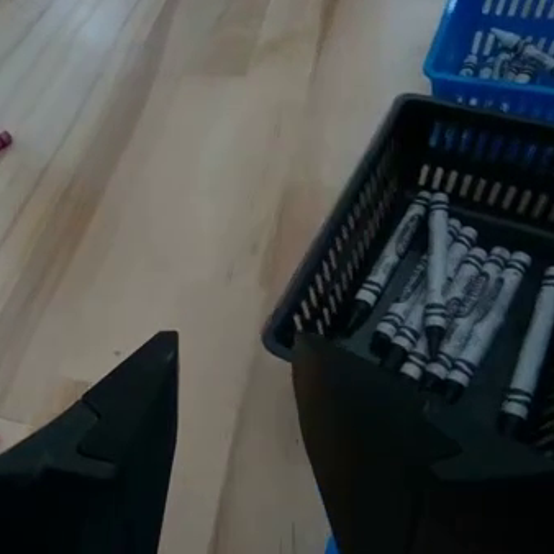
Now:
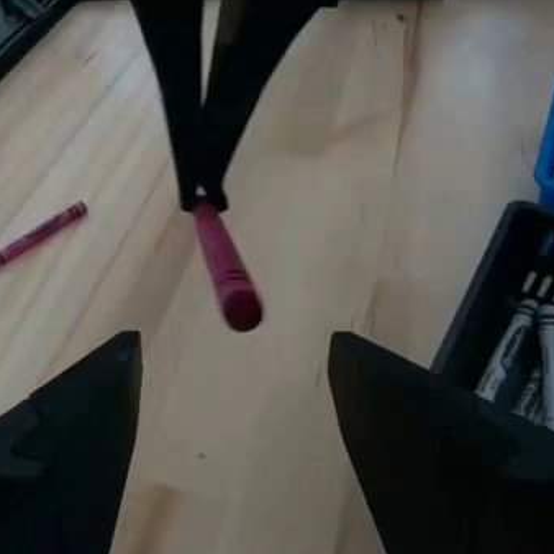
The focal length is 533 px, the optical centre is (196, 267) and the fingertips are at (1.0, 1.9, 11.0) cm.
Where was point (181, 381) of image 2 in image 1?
[98, 287]
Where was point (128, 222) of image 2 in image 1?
[53, 147]
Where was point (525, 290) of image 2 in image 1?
[421, 183]
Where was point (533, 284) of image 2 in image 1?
[427, 176]
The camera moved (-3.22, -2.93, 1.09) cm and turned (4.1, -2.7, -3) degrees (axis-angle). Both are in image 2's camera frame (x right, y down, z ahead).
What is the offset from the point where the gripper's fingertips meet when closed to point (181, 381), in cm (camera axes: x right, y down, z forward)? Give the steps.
Same point in image 1: (98, 287)
Lens distortion: small
Without the rotation = (98, 287) rotated by (-4.1, 2.7, 3) degrees = (121, 321)
Parallax in x = 121 - 181 = -60 px
Pixels from centre = 121 - 196 = -75 px
Depth = (focal length * move right - pixels from centre * move ahead) / parallax = (533 * (-3.22) - (-75) * 1.09) / (-60) = (-1716.26 - (-81.75)) / (-60) = -1634.51 / (-60) = 27.2 cm
Right of the camera = (x - centre x) * depth / focal length = (181 - 196) * 27.2 / 533 = -0.8 cm
Down from the camera = (y - centre y) * depth / focal length = (381 - 267) * 27.2 / 533 = 5.8 cm
From the fingertips = (right, down, depth) - fingertips = (-0.8, 5.8, 27.2) - (1.0, 1.9, 11.0) = (-1.8, 3.9, 16.2) cm
Between the fingers? no
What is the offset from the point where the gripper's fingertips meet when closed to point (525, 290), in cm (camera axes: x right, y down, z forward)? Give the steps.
Same point in image 1: (421, 183)
Lens distortion: small
Without the rotation = (421, 183) rotated by (-4.1, 2.7, 3) degrees = (452, 233)
Parallax in x = 452 - 525 = -73 px
Pixels from centre = 452 - 196 = 256 px
Depth = (focal length * move right - pixels from centre * move ahead) / parallax = (533 * (-3.22) - 256 * 1.09) / (-73) = (-1716.26 - 279.04) / (-73) = -1995.3 / (-73) = 27.3 cm
Right of the camera ≈ 17.0 cm
Down from the camera ≈ 1.2 cm
From the fingertips = (right, down, depth) - fingertips = (17.0, 1.2, 27.3) - (1.0, 1.9, 11.0) = (16.0, -0.7, 16.3) cm
Between the fingers? no
